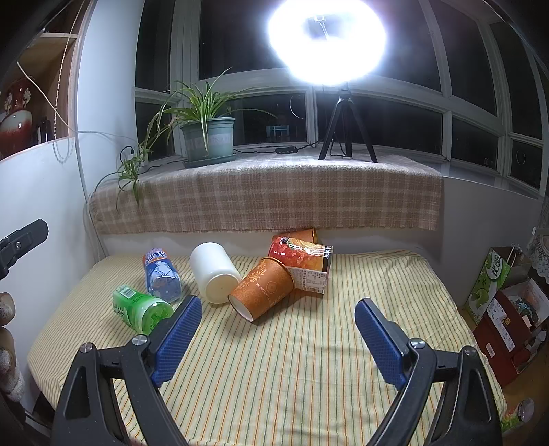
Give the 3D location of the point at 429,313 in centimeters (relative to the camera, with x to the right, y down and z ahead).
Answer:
(24.7, 12.3, 26.1)

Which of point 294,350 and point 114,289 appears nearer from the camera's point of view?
point 294,350

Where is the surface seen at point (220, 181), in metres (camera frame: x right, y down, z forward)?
(-0.113, -0.111, 0.400)

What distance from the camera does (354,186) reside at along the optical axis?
38.2 centimetres

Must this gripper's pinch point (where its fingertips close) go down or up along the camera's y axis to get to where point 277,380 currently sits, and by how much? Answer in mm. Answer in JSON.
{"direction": "down", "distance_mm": 132}

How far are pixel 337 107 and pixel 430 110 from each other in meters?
1.04

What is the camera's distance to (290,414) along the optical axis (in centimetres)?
16.7

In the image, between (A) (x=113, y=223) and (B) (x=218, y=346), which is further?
(A) (x=113, y=223)

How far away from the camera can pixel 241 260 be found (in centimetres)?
45.3

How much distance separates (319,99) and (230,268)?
3.356 ft

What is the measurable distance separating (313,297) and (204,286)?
0.17 meters

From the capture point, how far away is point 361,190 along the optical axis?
383mm

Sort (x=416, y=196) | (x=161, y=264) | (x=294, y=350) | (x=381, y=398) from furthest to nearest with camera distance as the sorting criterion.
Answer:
1. (x=416, y=196)
2. (x=161, y=264)
3. (x=294, y=350)
4. (x=381, y=398)

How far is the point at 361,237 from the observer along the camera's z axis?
432mm

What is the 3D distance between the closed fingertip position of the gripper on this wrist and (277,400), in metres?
0.15

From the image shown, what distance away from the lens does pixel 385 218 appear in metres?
0.40

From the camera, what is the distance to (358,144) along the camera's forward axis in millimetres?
1012

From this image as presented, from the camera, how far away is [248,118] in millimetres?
1038

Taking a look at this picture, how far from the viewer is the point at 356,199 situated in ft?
1.29

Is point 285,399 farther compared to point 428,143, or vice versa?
point 428,143

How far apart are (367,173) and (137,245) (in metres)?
0.59

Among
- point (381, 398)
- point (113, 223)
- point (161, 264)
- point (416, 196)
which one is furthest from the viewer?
point (113, 223)

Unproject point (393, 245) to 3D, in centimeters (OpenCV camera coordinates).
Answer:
(26.8, 1.9, 43.5)

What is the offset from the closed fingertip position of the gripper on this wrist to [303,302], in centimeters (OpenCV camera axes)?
(4.2, 6.8, 20.0)

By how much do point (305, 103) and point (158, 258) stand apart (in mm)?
1022

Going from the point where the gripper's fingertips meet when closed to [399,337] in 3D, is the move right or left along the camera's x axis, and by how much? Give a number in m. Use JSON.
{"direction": "right", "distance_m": 0.051}

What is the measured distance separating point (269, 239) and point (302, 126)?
2.805ft
